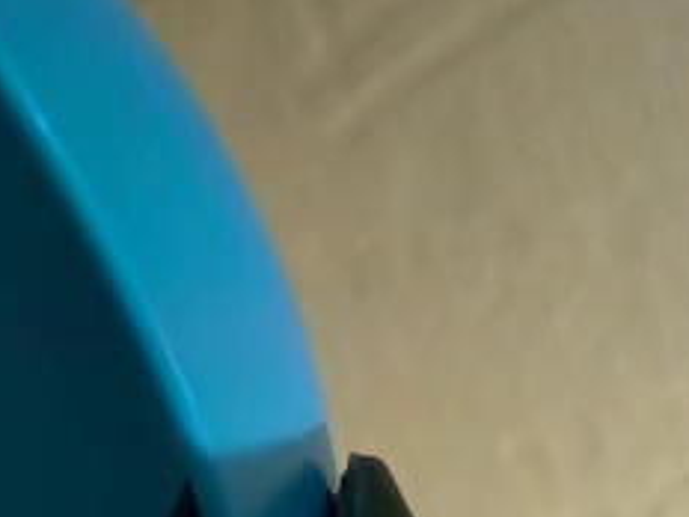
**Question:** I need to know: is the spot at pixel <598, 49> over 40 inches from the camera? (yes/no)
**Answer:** no

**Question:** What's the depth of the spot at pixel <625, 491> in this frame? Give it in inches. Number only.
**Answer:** 22.6

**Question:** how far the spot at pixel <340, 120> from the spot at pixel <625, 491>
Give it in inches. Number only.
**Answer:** 10.9

